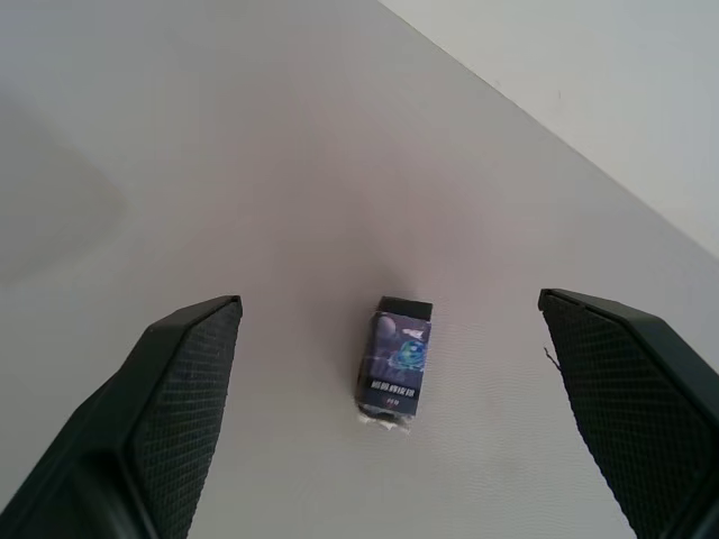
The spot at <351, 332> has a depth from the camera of 14.3 cm.
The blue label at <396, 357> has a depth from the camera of 13.7 cm.
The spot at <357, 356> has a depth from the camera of 14.2 cm.
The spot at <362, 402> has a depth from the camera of 13.4 cm.
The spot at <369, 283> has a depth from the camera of 14.8 cm.
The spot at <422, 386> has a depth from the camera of 14.0 cm.
